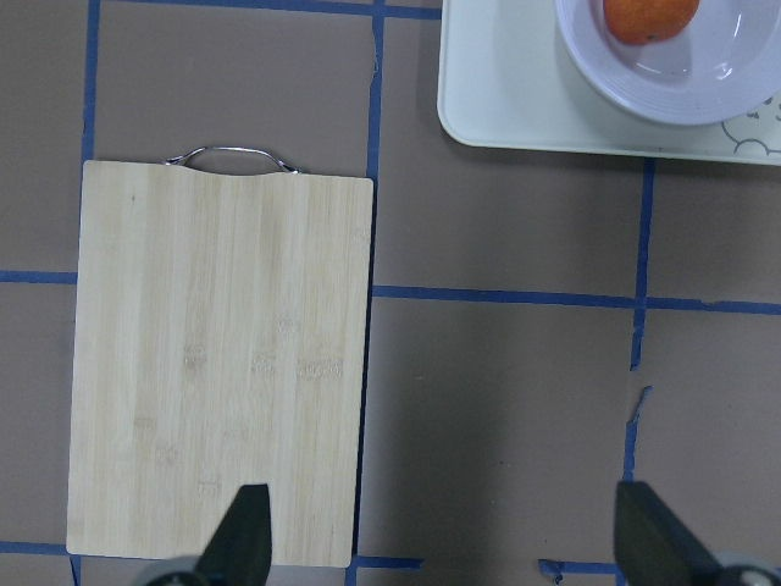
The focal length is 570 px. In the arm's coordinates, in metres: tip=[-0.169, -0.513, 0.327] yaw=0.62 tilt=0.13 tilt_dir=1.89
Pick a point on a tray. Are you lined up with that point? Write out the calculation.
Tray: pixel (514, 92)
Where the gripper would land: (397, 365)
Gap right in the image ~ 0.104 m
Gap up in the image ~ 0.232 m
Image right, in the arm's axes = (cos(yaw), sin(yaw)) = (cos(0.62), sin(0.62)) = (0.814, 0.581)
Image up, in the arm's axes = (-sin(yaw), cos(yaw)) = (-0.581, 0.814)
Move = gap right * image right + gap up * image up = 0.104 * (0.814, 0.581) + 0.232 * (-0.581, 0.814) = (-0.050, 0.249) m
New position = tip + move = (-0.169, -0.513) + (-0.050, 0.249) = (-0.219, -0.264) m
Distance to move = sqrt((-0.050)**2 + 0.249**2) = 0.254 m
Lined up (within 0.02 m)? 0.254 >= 0.02, so no
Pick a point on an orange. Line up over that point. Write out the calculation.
Orange: pixel (636, 21)
Where the gripper would land: (397, 365)
Gap right in the image ~ 0.194 m
Gap up in the image ~ 0.275 m
Image right, in the arm's axes = (cos(yaw), sin(yaw)) = (cos(0.62), sin(0.62)) = (0.814, 0.581)
Image up, in the arm's axes = (-sin(yaw), cos(yaw)) = (-0.581, 0.814)
Move = gap right * image right + gap up * image up = 0.194 * (0.814, 0.581) + 0.275 * (-0.581, 0.814) = (-0.002, 0.337) m
New position = tip + move = (-0.169, -0.513) + (-0.002, 0.337) = (-0.171, -0.176) m
Distance to move = sqrt((-0.002)**2 + 0.337**2) = 0.337 m
Lined up to begin with (within 0.02 m)? 0.337 >= 0.02, so no
